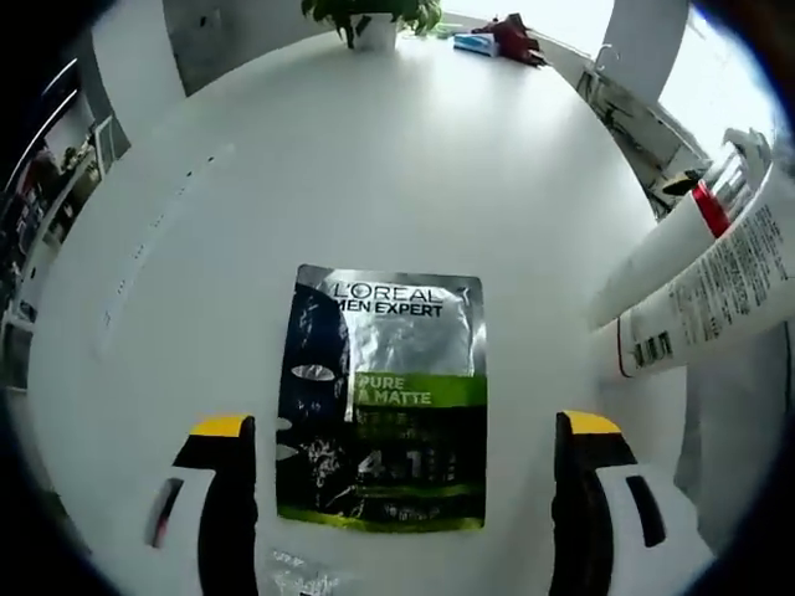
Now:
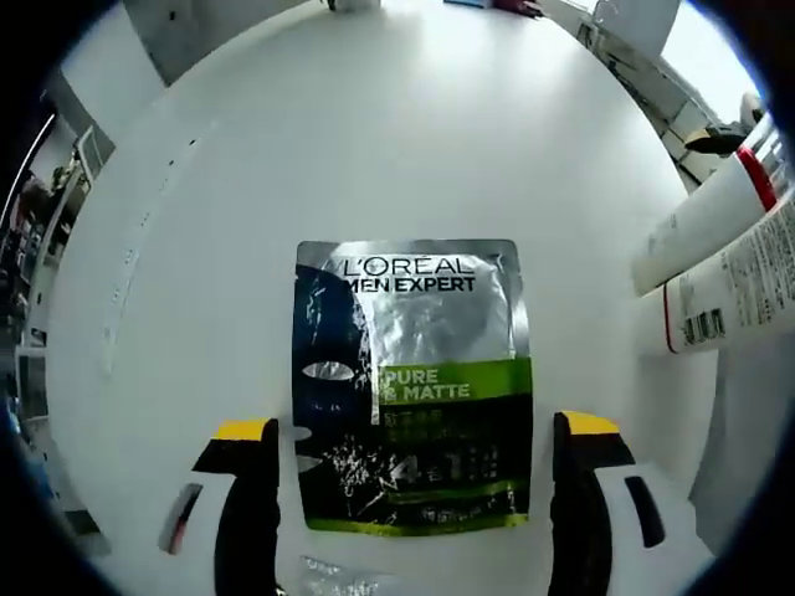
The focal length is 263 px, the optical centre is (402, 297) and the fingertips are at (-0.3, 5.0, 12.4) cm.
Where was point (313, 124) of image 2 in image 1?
[321, 161]
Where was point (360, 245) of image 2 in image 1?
[350, 272]
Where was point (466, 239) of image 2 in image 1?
[438, 274]
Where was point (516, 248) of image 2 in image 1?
[481, 284]
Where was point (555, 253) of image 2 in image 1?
[518, 290]
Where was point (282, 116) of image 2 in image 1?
[294, 148]
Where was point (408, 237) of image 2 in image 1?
[390, 270]
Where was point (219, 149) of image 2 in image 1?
[233, 169]
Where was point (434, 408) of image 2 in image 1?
[399, 412]
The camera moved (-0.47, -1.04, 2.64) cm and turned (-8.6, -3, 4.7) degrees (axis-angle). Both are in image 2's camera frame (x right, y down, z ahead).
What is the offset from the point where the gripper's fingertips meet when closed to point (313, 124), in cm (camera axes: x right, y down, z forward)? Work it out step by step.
Same point in image 1: (321, 161)
Lens distortion: too large to triangulate
Depth by eye ≈ 17.4 cm
Right of the camera ≈ -7.3 cm
Down from the camera ≈ -14.3 cm
From the fingertips = (right, down, depth) - fingertips = (-7.3, -14.3, 17.4) - (-0.3, 5.0, 12.4) = (-7.0, -19.3, 5.0) cm
Is that point where the fingertips would close? no
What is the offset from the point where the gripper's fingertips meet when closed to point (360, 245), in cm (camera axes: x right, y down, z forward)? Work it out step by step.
Same point in image 1: (350, 272)
Lens distortion: small
Without the rotation = (350, 272) rotated by (8.6, 3, -4.7) degrees = (360, 236)
Disparity in y = 236 - 245 = -9 px, too small to triangulate
Depth by eye ≈ 13.8 cm
Right of the camera = (x - centre x) * depth / focal length = (360 - 402) * 13.8 / 263 = -2.2 cm
Down from the camera = (y - centre y) * depth / focal length = (245 - 297) * 13.8 / 263 = -2.7 cm
From the fingertips = (right, down, depth) - fingertips = (-2.2, -2.7, 13.8) - (-0.3, 5.0, 12.4) = (-1.9, -7.7, 1.4) cm
Is that point where the fingertips would close? no
